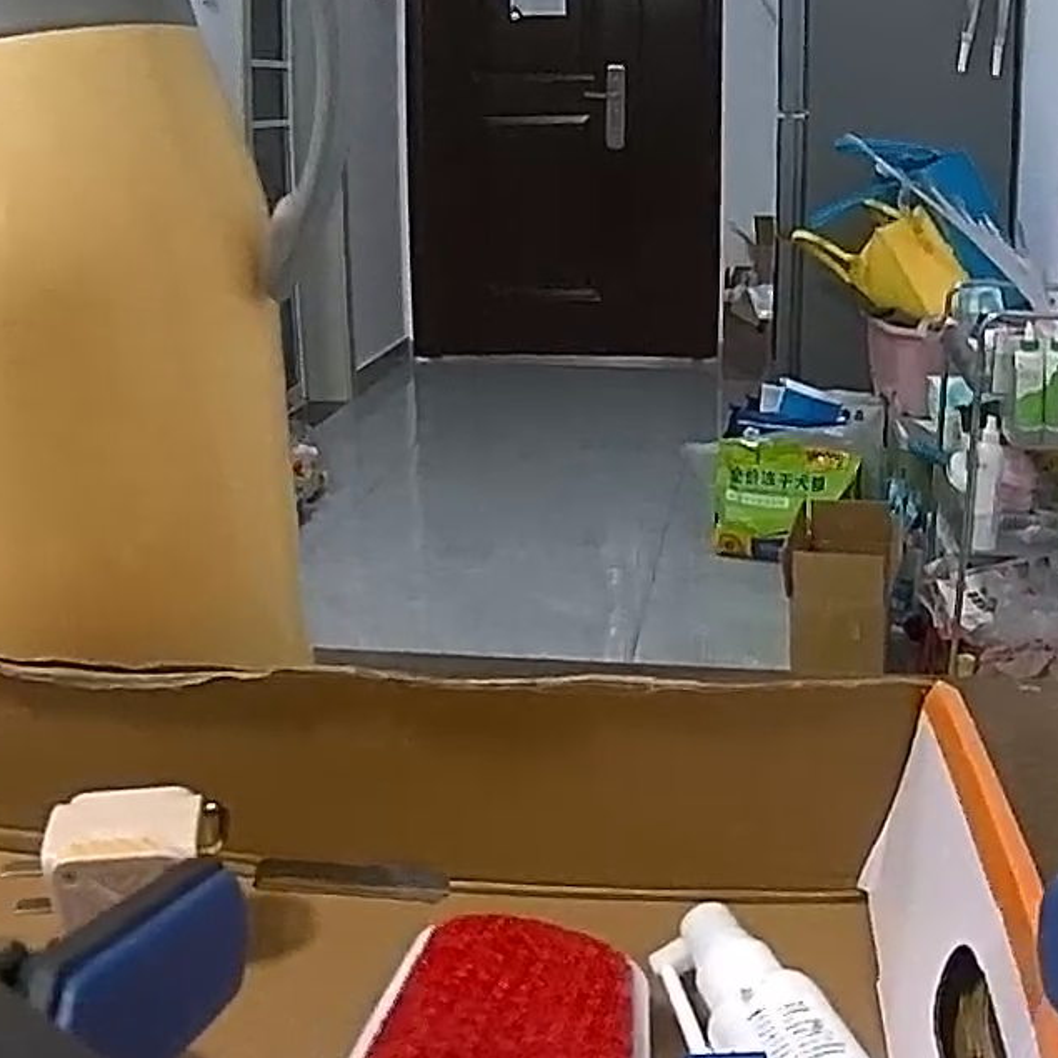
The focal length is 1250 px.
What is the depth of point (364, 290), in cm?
416.5
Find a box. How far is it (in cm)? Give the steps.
Pixel: (842, 555)
Endpoints: (785, 588), (890, 588)
Span in the image = 890 - 785 = 105 px
Actual span: about 17.4 cm
Depth = focal length * actual span / span in the image = 1250 * 17.4 / 105 = 207.1 cm
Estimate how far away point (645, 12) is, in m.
4.146
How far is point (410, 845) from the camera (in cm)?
34.0
